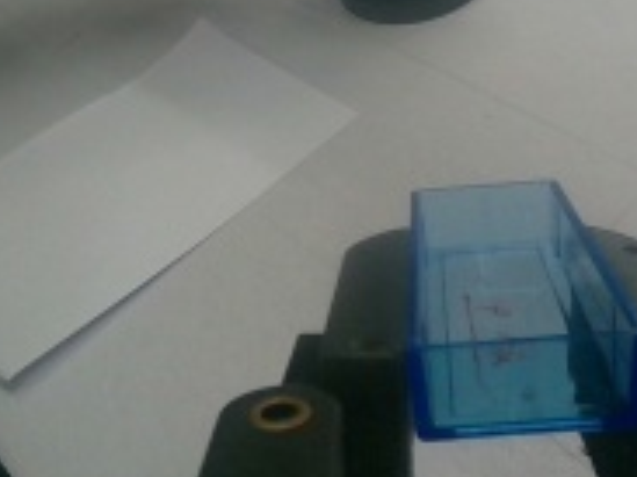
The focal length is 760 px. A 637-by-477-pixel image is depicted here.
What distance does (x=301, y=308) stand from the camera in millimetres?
236

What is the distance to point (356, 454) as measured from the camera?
7.8 cm

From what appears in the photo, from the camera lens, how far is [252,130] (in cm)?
29.6

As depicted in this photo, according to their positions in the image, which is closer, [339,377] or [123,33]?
[339,377]

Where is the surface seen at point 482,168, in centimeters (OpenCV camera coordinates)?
(5.6, -2.4, 25.4)

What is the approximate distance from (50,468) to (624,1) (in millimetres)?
263

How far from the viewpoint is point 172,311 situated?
0.817ft

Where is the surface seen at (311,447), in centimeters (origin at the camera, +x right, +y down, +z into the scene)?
(0.0, 1.8, 6.7)

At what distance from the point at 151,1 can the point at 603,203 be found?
24.5 cm

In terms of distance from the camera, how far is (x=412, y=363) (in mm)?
78

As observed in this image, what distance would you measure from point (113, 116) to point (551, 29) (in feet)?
0.594

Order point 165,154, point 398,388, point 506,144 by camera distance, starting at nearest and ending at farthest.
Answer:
point 398,388, point 506,144, point 165,154

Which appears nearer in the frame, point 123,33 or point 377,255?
point 377,255

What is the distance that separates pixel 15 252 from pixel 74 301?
0.125 feet

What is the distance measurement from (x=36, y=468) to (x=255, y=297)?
7.8 centimetres

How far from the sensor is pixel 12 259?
0.931 ft

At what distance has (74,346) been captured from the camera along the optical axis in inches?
9.85

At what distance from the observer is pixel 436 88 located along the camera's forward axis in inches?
11.26

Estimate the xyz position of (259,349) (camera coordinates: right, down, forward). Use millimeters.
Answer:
(-17, 33, 230)

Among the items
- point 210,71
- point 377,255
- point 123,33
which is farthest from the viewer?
point 123,33

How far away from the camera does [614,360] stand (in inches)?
2.94

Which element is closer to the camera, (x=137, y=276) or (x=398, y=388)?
(x=398, y=388)

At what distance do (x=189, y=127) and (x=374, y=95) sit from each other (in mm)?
74
